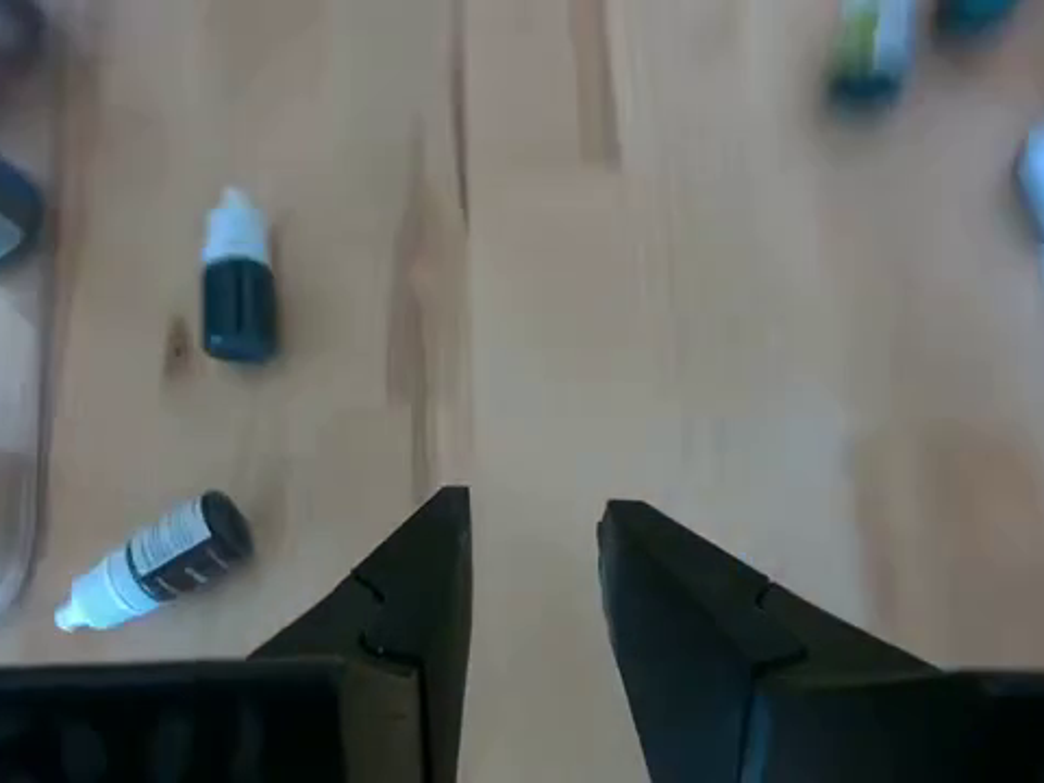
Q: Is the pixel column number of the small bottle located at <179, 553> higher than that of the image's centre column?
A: no
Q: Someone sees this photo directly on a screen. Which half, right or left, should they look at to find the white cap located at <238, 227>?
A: left
